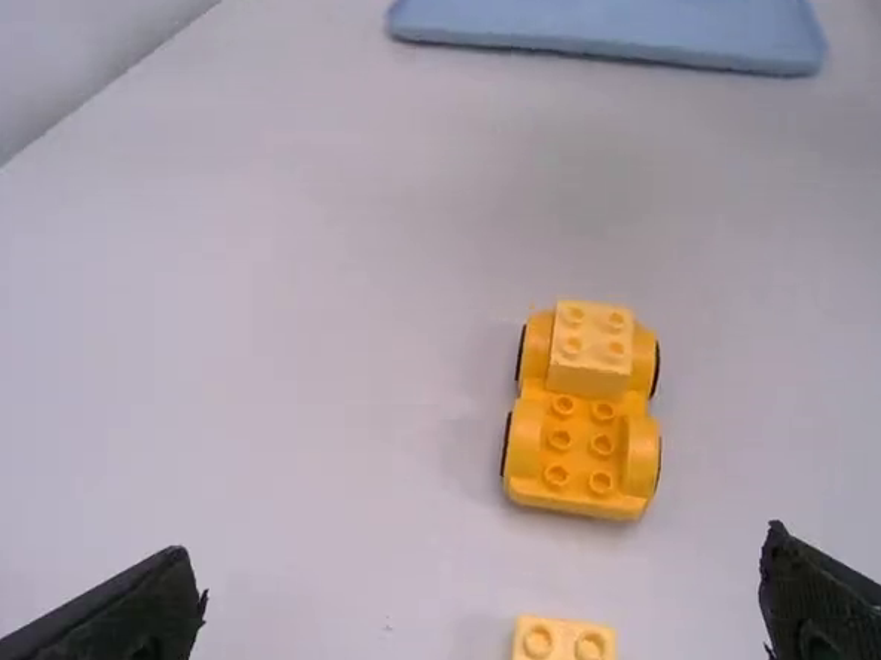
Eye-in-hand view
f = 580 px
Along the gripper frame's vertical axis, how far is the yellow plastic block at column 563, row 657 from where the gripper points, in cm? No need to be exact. 9 cm down
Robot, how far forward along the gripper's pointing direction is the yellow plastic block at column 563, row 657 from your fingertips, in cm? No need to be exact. 5 cm
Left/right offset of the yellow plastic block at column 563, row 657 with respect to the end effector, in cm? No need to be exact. 3 cm right
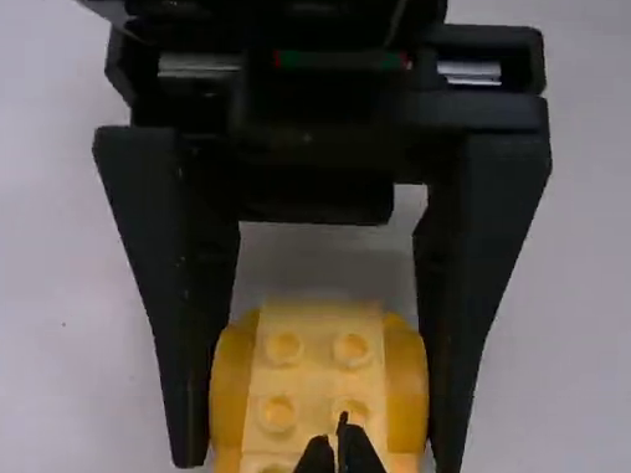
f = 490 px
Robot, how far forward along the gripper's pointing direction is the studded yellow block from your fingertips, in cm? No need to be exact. 2 cm
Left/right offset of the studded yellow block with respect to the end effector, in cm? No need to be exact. 1 cm left
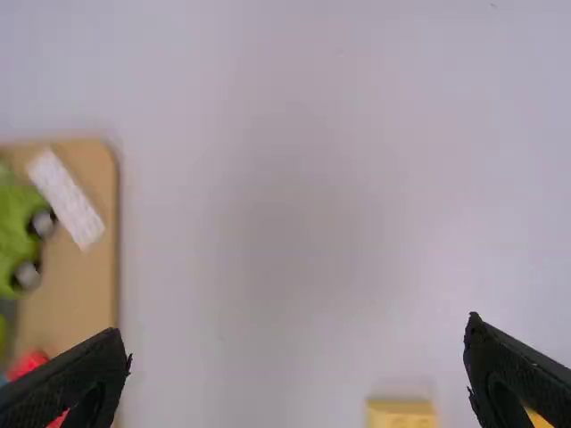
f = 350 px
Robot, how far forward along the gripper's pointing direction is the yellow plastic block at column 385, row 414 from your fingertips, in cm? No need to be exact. 9 cm
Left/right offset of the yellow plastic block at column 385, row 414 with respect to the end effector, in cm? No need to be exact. 7 cm right
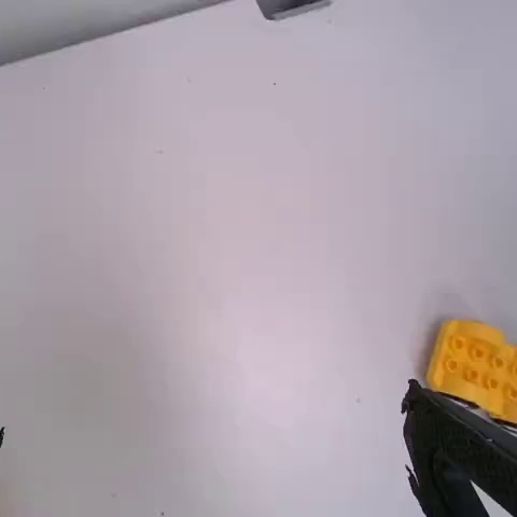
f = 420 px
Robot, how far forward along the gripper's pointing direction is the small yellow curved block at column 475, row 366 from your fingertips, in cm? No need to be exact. 16 cm
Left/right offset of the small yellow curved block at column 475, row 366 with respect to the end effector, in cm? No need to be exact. 19 cm right
